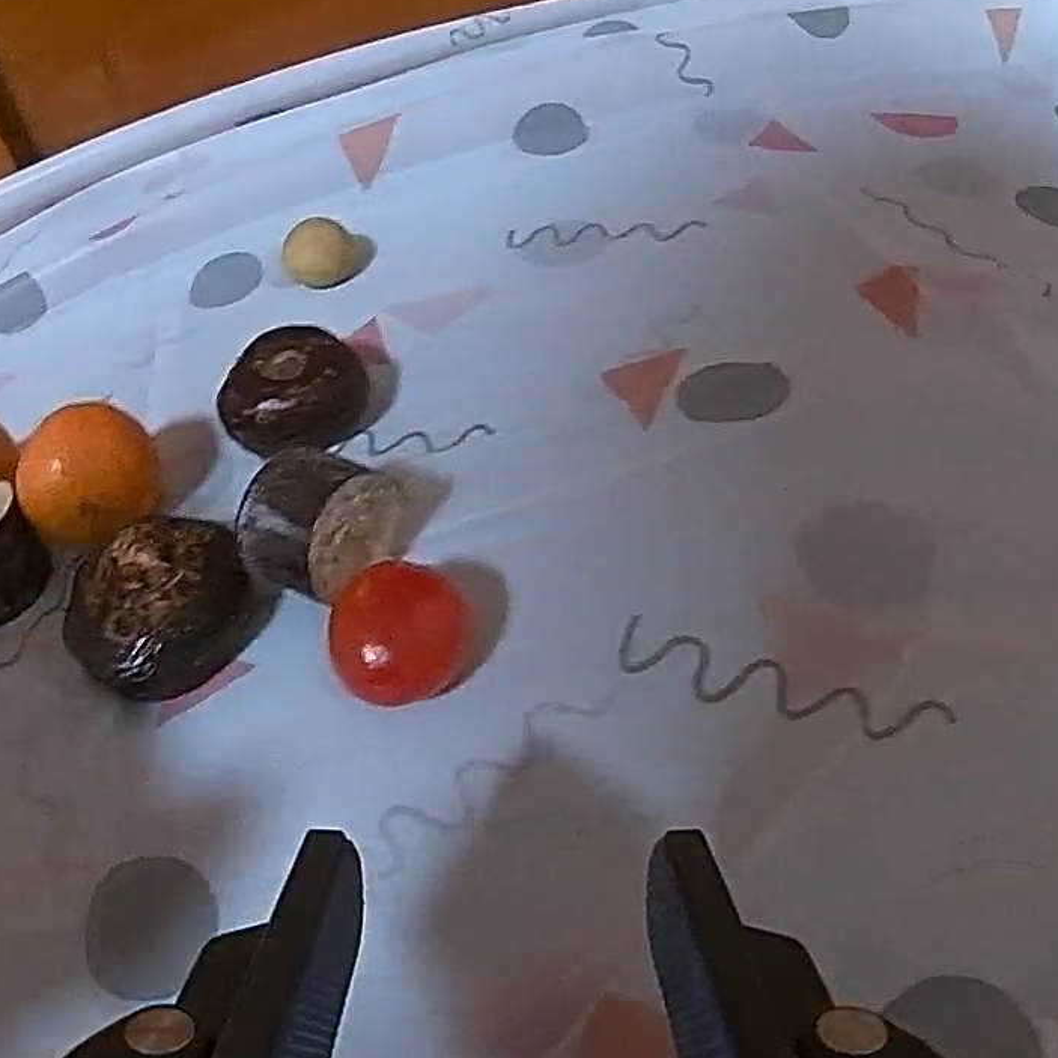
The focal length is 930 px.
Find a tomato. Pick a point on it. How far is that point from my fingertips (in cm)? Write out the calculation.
Where the fingertips would meet: at (509, 860), depth ≈ 12.9 cm
Tomato: at (396, 634), depth ≈ 18.0 cm
Ahead = object depth - fingertip depth = 18.0 - 12.9 = 5.1 cm
Right of the fingertips ≈ -2.2 cm
Down from the fingertips ≈ -3.1 cm
Total distance = √(ahead² + right² + down²) = √(5.1² + (-2.2)² + (-3.1)²) = 6.4 cm
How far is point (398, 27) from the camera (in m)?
0.420
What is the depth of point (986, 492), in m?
0.193
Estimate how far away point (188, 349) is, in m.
0.306
